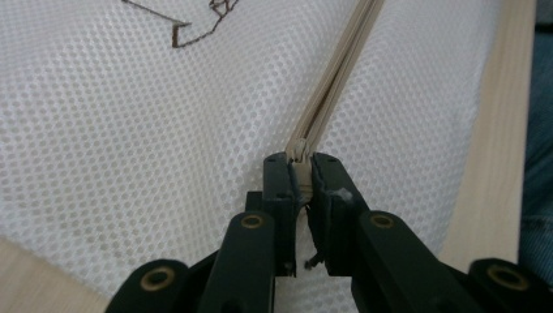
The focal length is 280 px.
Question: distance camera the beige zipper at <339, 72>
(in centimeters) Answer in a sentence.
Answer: Looking through the camera, the beige zipper at <339, 72> is about 13.8 centimeters away.

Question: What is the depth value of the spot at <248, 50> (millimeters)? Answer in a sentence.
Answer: The spot at <248, 50> sits 148 millimeters from the camera.

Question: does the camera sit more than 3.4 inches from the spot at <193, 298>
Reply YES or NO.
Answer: NO

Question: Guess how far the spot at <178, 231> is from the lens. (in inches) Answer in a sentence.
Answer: The spot at <178, 231> is at a depth of 3.9 inches.

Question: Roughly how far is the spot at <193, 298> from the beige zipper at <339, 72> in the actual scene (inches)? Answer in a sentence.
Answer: The beige zipper at <339, 72> lies at a distance from the spot at <193, 298> of about 4.6 inches.

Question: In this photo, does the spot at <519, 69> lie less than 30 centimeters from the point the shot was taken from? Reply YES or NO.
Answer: YES

